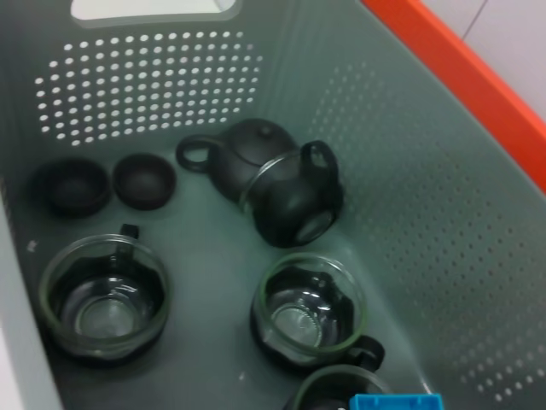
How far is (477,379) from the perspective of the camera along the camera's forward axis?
343mm

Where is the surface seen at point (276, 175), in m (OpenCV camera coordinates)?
(-0.001, -0.024, 0.381)

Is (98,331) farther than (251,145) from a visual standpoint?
No

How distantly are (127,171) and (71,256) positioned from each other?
0.348ft

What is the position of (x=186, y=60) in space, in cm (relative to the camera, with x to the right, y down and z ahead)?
(-6.5, -10.5, 36.9)

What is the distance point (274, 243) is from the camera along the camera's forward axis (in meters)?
0.397

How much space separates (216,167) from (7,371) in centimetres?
26.6

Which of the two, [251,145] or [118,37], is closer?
[118,37]

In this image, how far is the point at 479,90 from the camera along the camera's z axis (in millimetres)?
293

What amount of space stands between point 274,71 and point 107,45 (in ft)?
0.432

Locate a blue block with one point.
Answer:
(394, 401)

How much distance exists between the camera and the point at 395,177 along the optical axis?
362 millimetres

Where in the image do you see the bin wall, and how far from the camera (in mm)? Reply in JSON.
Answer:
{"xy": [427, 170], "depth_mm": 335}

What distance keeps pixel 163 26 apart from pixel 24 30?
0.290 ft

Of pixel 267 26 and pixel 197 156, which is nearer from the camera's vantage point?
pixel 267 26

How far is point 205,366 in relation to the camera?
0.345 meters

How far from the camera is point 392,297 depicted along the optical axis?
0.401 m

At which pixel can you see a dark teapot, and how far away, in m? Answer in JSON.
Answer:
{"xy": [264, 175], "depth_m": 0.384}

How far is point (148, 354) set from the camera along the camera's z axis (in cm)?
34.0

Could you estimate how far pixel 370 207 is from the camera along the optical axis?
0.394 m
